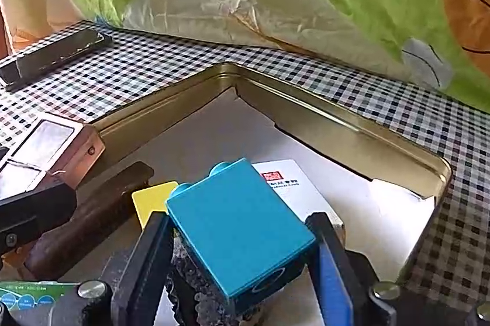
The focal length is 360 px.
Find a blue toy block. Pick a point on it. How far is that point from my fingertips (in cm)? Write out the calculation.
Where the fingertips would meet: at (239, 227), depth ~ 12.9 cm
Blue toy block: at (249, 243), depth ~ 9.9 cm
Forward = object depth - fingertip depth = 9.9 - 12.9 = -3.0 cm
Right of the fingertips ~ 0.3 cm
Down from the fingertips ~ -0.4 cm
Straight-line distance = sqrt(forward**2 + right**2 + down**2) = sqrt((-3.0)**2 + 0.3**2 + (-0.4)**2) = 3.0 cm
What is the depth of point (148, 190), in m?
0.203
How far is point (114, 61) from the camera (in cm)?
40.8
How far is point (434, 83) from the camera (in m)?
0.335
